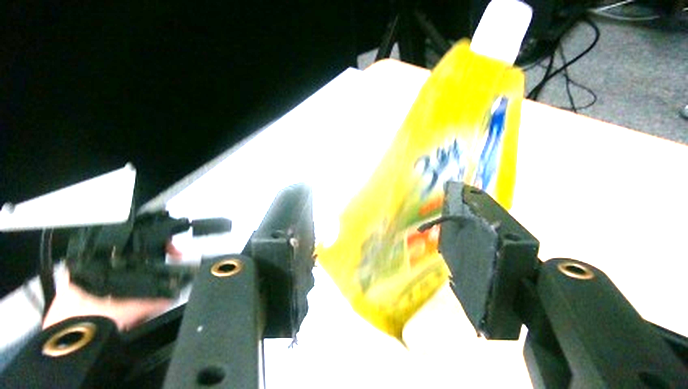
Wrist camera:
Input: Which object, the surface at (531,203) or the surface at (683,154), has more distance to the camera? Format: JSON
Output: {"value": "surface at (683,154)"}
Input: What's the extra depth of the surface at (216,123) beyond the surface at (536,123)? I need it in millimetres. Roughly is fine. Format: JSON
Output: {"value_mm": 769}
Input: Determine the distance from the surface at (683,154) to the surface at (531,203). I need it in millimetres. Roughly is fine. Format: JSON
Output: {"value_mm": 248}
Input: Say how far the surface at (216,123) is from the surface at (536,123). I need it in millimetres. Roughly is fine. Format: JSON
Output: {"value_mm": 1034}
